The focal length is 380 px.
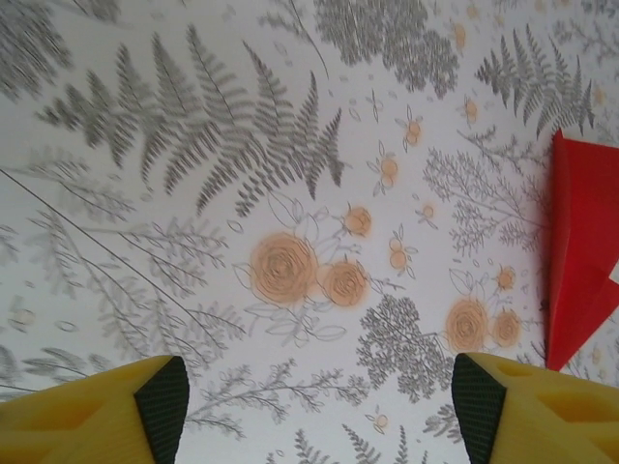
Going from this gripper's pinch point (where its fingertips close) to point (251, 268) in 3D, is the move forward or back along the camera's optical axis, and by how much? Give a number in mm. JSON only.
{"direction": "forward", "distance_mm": 114}

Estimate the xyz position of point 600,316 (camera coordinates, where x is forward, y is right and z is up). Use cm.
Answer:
(29.9, 23.1, -6.7)

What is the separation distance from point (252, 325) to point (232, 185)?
0.253ft

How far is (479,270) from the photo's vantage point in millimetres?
280

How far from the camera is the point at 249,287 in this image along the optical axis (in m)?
0.21

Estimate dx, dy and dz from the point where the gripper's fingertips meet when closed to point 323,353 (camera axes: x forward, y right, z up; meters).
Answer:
(0.128, 0.005, -0.037)

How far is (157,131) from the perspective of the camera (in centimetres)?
19.1

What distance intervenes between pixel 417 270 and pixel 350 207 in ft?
0.21

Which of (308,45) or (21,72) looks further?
(308,45)

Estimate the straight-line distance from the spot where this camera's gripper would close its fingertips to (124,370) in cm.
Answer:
4.5

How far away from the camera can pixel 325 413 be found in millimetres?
220

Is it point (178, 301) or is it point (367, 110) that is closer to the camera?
point (178, 301)

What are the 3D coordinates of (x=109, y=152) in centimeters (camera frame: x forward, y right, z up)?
(18.1, -9.8, 3.9)

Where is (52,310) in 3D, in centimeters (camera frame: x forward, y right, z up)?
(16.7, -11.7, -3.5)

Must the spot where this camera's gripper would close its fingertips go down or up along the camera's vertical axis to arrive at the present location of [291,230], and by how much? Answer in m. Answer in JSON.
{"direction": "up", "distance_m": 0.036}

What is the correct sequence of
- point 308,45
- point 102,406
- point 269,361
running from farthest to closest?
point 308,45
point 269,361
point 102,406

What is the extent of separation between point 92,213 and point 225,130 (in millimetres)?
79

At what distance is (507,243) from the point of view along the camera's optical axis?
11.62 inches

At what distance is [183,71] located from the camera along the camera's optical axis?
19.9 cm

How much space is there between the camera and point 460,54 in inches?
11.33

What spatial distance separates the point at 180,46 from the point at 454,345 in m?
0.26

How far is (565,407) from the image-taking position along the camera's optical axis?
0.232 feet

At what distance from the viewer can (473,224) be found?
28.1cm

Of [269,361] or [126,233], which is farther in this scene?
[269,361]

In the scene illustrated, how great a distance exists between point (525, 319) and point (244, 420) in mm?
231

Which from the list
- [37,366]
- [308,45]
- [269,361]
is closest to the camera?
[37,366]
